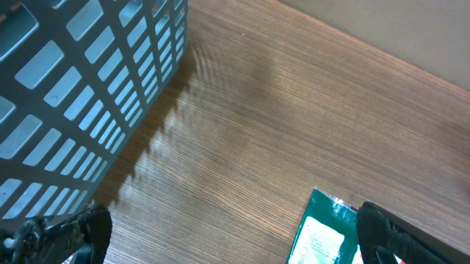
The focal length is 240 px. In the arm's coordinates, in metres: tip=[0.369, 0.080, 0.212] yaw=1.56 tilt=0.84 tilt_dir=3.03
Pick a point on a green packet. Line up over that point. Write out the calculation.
Green packet: at (325, 242)
Where the gripper would land: (215, 222)
Offset right in the image ~ 0.140 m
Offset up in the image ~ -0.022 m
Image right, in the arm's axes = (cos(yaw), sin(yaw)) = (cos(1.56), sin(1.56)) = (0.011, 1.000)
Image up, in the arm's axes = (-sin(yaw), cos(yaw)) = (-1.000, 0.011)
Move = offset right * image right + offset up * image up = 0.140 * (0.011, 1.000) + (-0.022) * (-1.000, 0.011) = (0.024, 0.140) m
Target = tip + move = (0.369, 0.080) + (0.024, 0.140) = (0.393, 0.220) m
Length of the move = sqrt(0.024**2 + 0.140**2) = 0.142 m
Lined up before the move (within 0.02 m)? 0.142 >= 0.02, so no
